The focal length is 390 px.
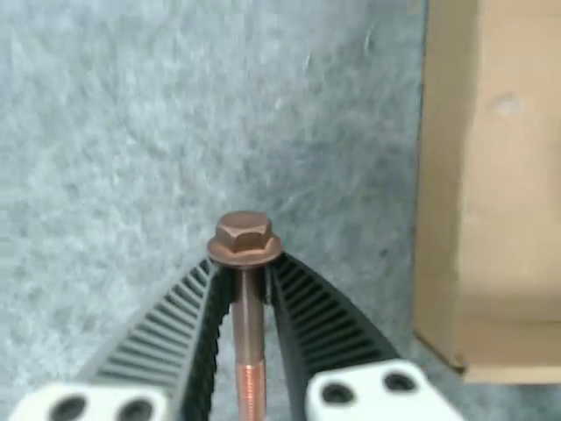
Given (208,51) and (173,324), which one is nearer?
(173,324)

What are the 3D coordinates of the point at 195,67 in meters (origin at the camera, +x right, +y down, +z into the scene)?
(-0.034, -0.059, 0.160)

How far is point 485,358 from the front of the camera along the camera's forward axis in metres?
0.135

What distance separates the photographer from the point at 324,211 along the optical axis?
163 mm

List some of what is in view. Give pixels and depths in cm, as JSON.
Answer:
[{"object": "bolt", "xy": [249, 297], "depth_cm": 11.4}]

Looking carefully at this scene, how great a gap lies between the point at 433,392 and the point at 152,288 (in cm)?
11.9

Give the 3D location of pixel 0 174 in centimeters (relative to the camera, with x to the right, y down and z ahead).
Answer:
(-11.1, -1.6, 15.8)

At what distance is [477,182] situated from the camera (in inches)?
6.43

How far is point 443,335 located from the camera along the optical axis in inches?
5.59

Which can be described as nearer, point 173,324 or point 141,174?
point 173,324

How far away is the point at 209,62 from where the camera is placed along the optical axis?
160 mm

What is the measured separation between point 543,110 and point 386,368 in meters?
0.144

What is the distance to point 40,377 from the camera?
159 mm

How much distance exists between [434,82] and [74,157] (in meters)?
0.145

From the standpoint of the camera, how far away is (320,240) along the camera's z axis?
16.3cm

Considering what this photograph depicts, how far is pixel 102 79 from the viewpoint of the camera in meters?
0.158

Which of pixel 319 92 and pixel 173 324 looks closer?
pixel 173 324

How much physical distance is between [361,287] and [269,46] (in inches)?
4.17
